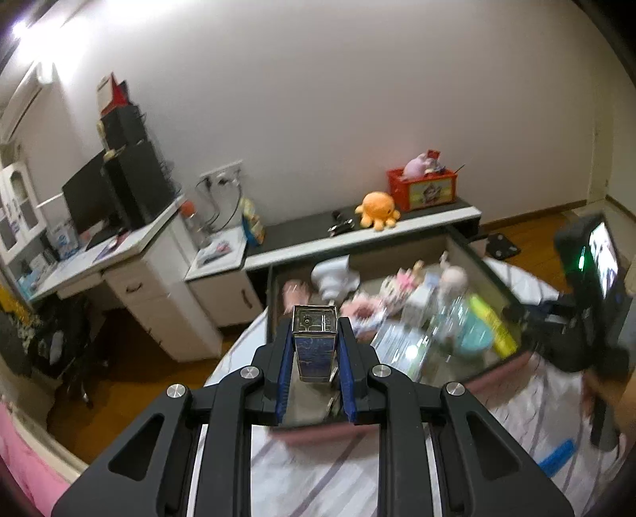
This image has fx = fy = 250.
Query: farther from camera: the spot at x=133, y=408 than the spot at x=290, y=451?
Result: Yes
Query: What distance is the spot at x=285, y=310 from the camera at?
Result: That's 11.6 inches.
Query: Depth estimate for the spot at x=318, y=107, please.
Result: The depth is 39.8 inches.
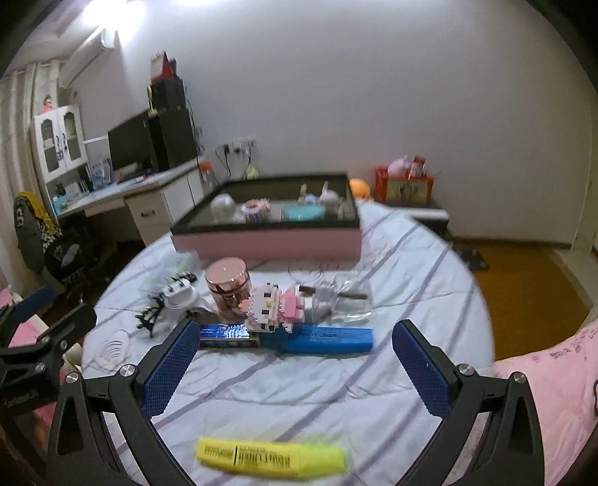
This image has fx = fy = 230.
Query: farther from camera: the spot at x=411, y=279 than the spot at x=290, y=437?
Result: Yes
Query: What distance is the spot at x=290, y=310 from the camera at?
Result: That's 7.5 inches.
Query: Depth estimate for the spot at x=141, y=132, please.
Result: The depth is 45.0 inches.
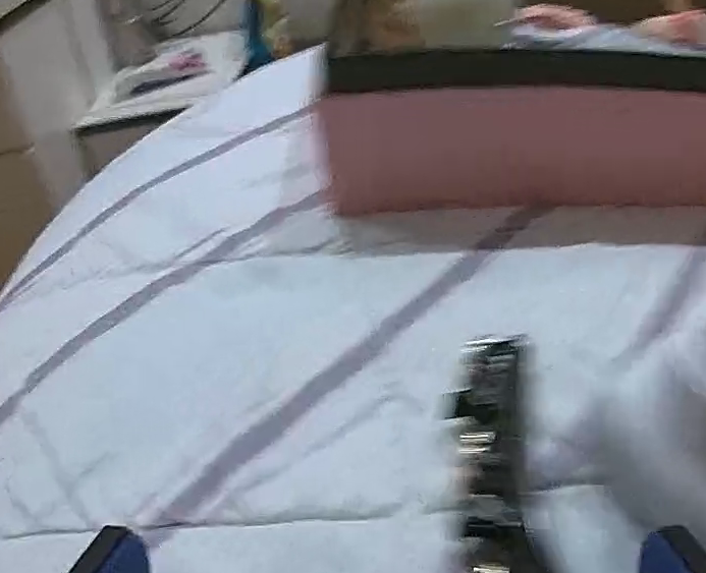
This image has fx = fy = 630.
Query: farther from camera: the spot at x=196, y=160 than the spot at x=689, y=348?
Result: Yes
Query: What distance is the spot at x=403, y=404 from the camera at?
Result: That's 5.9 inches.
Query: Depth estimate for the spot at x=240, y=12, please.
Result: The depth is 49.9 inches.
